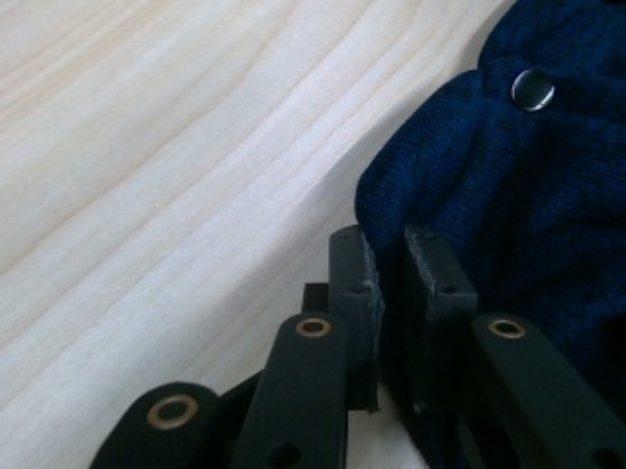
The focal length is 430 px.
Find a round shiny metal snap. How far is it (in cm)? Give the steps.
Position in the image: (531, 88)
Edge pixels: (516, 106), (547, 75)
Size in pixels = √((547 - 516)² + (106 - 75)²) = 44 px
Real size ≈ 1.3 cm
Distance from the camera = focal length · real size / size in pixels = 430 · 1.3 / 44 = 12.7 cm
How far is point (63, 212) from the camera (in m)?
0.111
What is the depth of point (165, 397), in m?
0.060
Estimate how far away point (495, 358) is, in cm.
6.5
